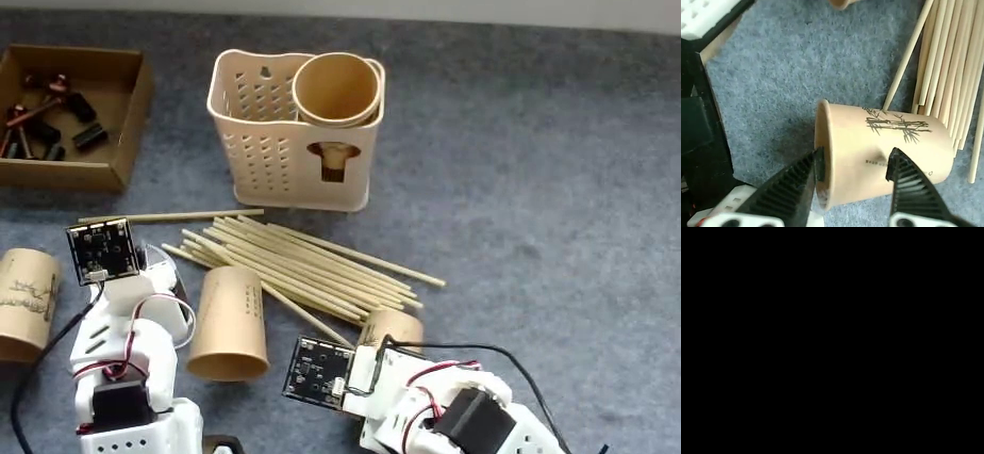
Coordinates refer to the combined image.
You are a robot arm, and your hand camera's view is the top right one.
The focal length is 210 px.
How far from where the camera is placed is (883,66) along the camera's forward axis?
0.181m

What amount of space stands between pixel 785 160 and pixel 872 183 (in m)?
0.084

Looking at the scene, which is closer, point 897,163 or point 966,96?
point 897,163

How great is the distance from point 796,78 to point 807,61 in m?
0.017

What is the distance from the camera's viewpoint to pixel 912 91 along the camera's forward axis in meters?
0.188

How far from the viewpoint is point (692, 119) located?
0.519 feet

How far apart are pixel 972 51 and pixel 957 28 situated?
25 mm

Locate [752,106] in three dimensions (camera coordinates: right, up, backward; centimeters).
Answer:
(-7.0, 0.6, -17.4)

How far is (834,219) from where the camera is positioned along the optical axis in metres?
0.197

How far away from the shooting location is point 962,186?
20.6cm

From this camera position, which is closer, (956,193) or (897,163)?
(897,163)

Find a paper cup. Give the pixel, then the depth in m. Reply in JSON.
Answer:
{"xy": [875, 137], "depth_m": 0.134}

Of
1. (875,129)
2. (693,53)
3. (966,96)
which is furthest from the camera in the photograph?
(966,96)

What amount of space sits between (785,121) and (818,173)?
0.069m

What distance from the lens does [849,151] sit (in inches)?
4.91

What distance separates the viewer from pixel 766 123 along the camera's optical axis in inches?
6.99

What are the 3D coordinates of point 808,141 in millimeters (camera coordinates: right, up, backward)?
(-25, -24, -184)

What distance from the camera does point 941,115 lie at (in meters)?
0.185
